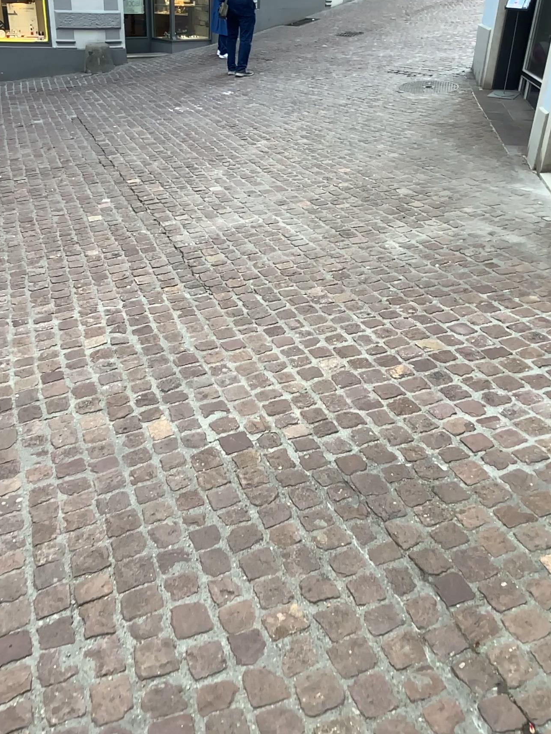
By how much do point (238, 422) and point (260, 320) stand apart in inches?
30.6

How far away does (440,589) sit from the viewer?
1755mm

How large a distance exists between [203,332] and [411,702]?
6.13ft

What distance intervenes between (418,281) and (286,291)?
655 millimetres

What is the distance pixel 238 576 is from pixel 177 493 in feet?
1.34

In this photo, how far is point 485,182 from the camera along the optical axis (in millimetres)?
4814

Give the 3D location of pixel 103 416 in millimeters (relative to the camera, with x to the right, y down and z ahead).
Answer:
(-642, 184, 2537)

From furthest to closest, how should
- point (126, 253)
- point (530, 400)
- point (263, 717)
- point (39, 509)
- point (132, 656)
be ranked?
point (126, 253) → point (530, 400) → point (39, 509) → point (132, 656) → point (263, 717)

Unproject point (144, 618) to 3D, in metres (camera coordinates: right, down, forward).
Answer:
(-0.33, 0.63, 1.73)

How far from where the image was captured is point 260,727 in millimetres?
1472

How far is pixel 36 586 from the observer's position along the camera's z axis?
72.6 inches

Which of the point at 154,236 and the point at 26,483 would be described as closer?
the point at 26,483

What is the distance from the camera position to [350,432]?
7.71 feet

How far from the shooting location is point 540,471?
212 cm

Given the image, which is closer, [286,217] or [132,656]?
[132,656]

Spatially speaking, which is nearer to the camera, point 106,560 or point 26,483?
point 106,560

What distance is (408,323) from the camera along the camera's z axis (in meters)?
3.00

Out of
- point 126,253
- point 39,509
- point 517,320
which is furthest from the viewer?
point 126,253

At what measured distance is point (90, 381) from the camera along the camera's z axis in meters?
2.76

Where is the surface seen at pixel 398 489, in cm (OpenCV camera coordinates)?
(37, 37, 209)

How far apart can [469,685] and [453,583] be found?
0.94 ft

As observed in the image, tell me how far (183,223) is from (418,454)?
8.66ft

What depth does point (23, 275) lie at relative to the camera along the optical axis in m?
3.81
